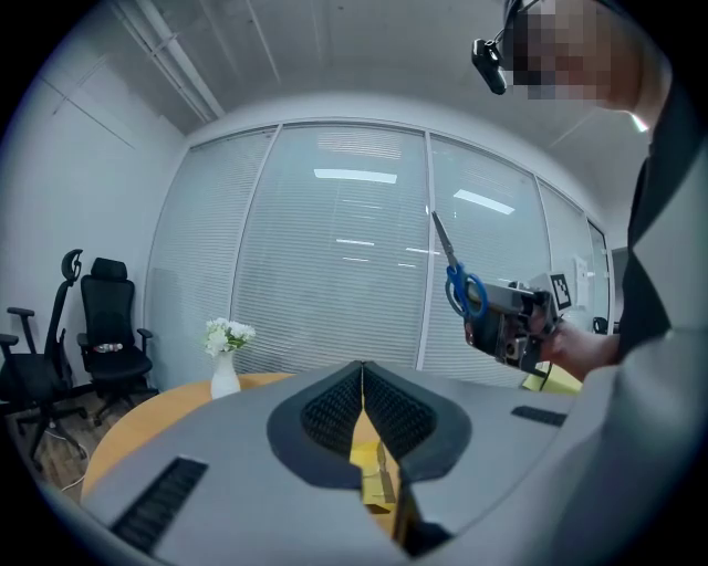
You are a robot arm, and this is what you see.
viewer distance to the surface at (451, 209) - 0.884 m.
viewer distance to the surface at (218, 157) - 0.946 m.
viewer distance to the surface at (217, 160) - 0.943 m.
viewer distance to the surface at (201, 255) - 0.868 m.
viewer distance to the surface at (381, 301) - 0.846 m.
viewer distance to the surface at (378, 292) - 0.850 m.
